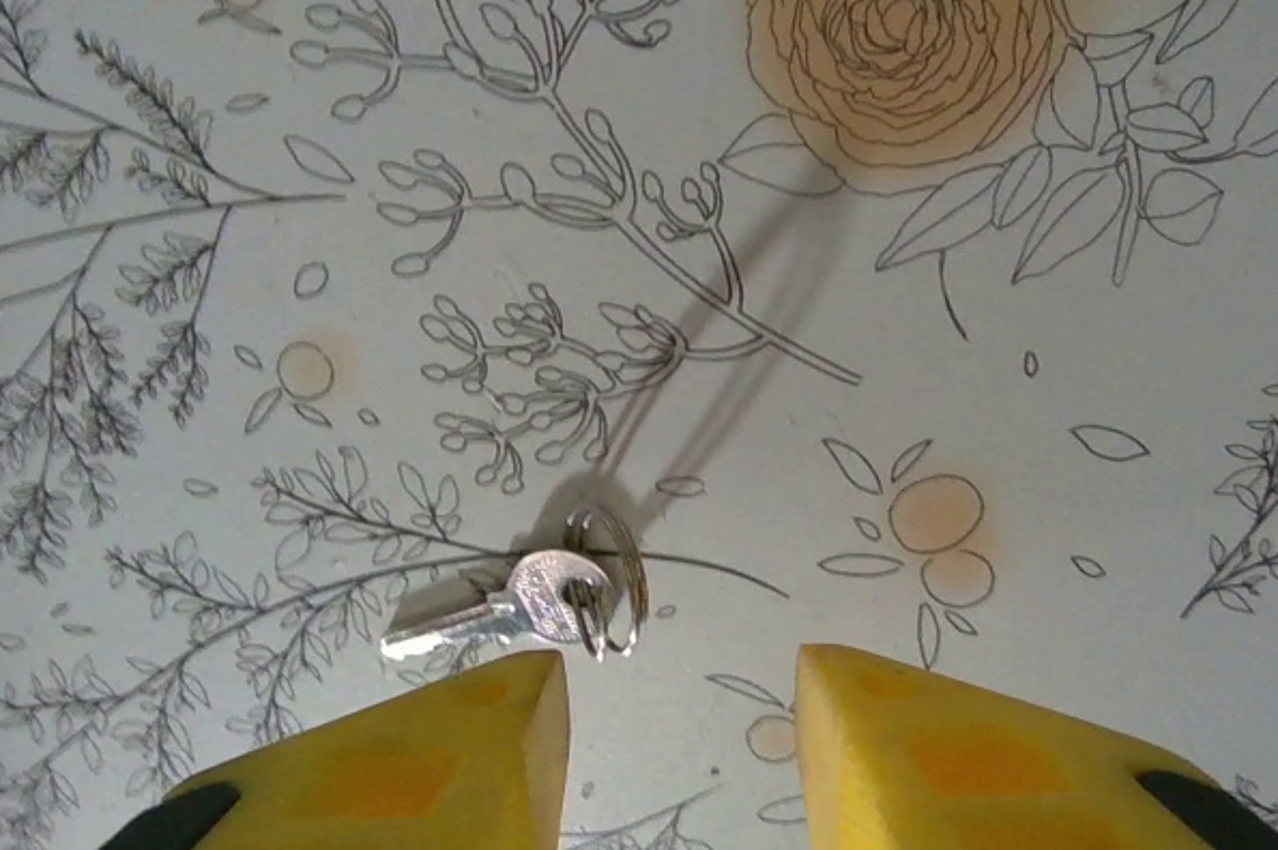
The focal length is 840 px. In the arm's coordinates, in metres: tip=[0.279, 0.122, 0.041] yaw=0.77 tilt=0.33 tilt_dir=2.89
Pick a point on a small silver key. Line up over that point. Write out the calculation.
Small silver key: pixel (490, 610)
Spot straight below the gripper: (715, 582)
Error right in the picture: about -0.035 m
Error up in the picture: about -0.007 m
Picture right, in the arm's axes = (cos(yaw), sin(yaw)) = (cos(0.77), sin(0.77)) = (0.718, 0.696)
Picture up, in the arm's axes = (-sin(yaw), cos(yaw)) = (-0.696, 0.718)
Move = error right * picture right + error up * picture up = -0.035 * (0.718, 0.696) + (-0.007) * (-0.696, 0.718) = (-0.020, -0.029) m
Target = tip + move = (0.279, 0.122) + (-0.020, -0.029) = (0.259, 0.093) m
Length of the move = sqrt((-0.020)^2 + (-0.029)^2) = 0.035 m
Lined up to begin with (within 0.02 m)? 0.035 >= 0.02, so no
